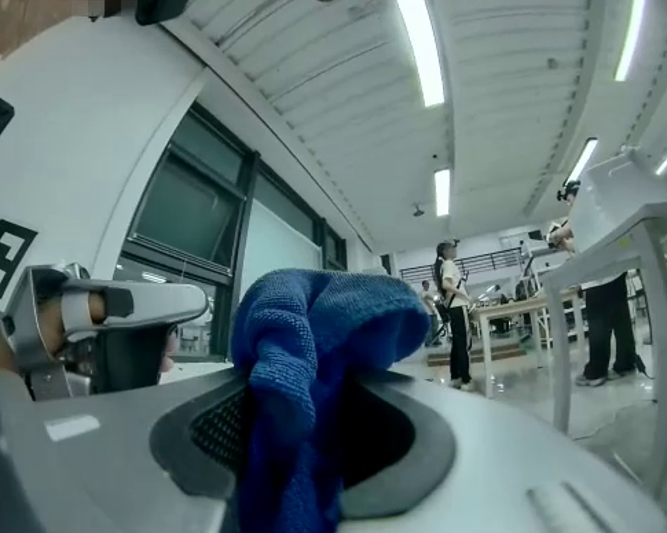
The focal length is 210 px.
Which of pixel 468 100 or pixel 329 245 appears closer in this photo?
pixel 468 100

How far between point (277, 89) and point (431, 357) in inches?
177.95

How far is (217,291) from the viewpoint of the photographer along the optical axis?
1.49m

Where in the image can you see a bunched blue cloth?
(304,330)

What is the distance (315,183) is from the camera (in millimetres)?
2697

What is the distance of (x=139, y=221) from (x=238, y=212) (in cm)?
84.4

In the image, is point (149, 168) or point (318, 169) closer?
point (149, 168)

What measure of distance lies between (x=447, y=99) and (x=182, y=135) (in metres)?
2.63

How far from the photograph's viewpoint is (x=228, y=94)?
144.0 cm

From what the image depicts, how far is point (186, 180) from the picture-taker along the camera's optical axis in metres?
1.36

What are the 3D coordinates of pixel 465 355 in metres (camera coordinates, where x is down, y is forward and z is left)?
(0.822, 1.739, -1.254)

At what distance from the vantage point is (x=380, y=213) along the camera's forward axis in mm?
3884

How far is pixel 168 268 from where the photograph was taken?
1141 millimetres

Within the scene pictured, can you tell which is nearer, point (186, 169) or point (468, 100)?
point (186, 169)

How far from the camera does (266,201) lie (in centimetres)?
235.7

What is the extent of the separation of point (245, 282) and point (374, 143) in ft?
7.31

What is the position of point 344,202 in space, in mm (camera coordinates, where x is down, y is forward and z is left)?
(-1084, 3461, -197)

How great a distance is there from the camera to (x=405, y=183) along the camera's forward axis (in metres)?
3.10
